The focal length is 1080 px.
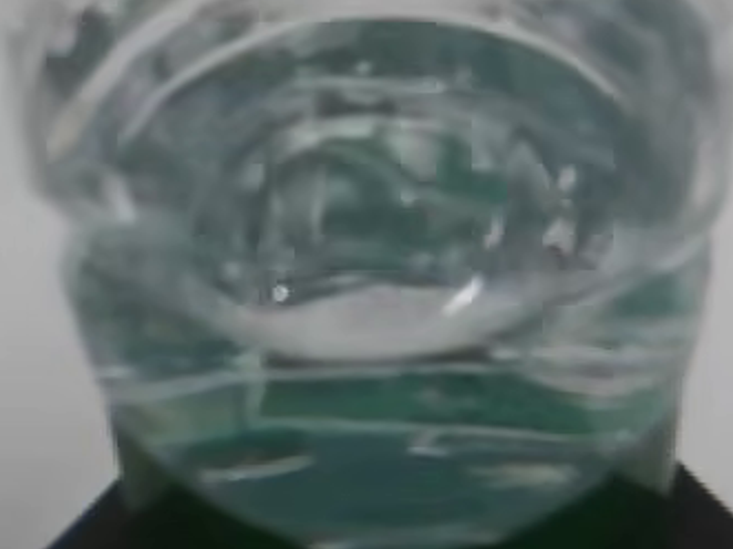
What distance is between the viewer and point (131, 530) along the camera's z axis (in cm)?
9.3

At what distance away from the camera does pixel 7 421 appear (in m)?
0.319

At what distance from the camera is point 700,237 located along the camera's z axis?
35.0 cm

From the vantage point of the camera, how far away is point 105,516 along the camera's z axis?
96 millimetres

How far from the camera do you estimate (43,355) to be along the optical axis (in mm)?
338

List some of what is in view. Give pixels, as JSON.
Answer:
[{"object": "bottle", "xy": [377, 74]}]
